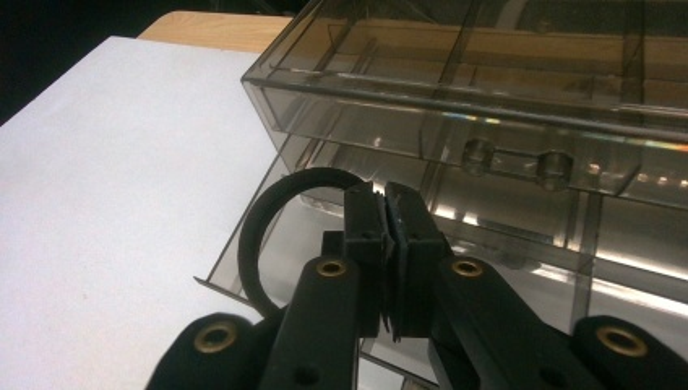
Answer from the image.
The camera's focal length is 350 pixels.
* **the point at [232, 208] z-depth:** 25.4 centimeters
* **camera range to the point at [129, 317]:** 22.1 centimeters
* **the point at [90, 244] camera range:** 26.4 centimeters
